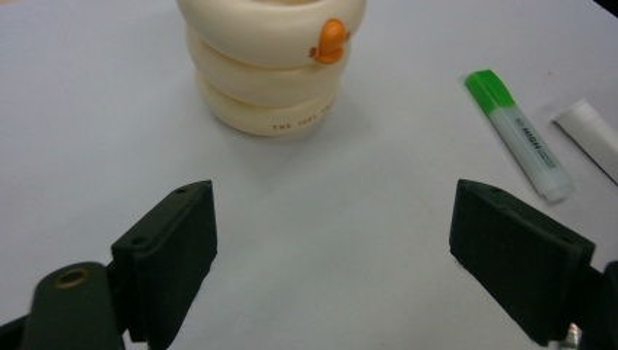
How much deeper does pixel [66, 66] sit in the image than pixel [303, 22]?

by 86 mm

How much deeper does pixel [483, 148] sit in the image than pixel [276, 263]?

by 62 mm

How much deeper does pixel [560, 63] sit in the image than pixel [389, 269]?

by 114 mm

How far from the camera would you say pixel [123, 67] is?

Estimated at 237 mm.

